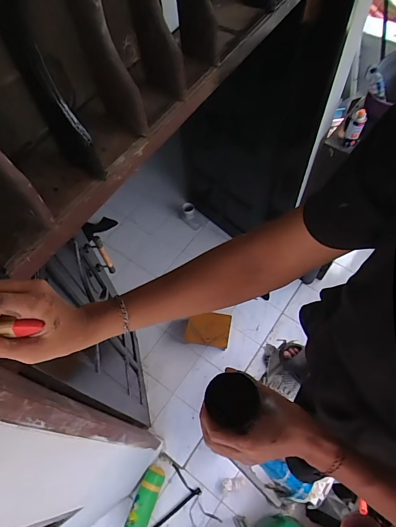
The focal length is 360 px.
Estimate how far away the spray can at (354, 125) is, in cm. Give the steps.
Opposite edges: (362, 108), (346, 147)
Actual size ≈ 18.3 cm
Size in the image = sqrt((362 - 346)^2 + (147 - 108)^2) = 42 px
Depth = focal length * actual size / size in the image = 360 * 18.3 / 42 = 156.9 cm
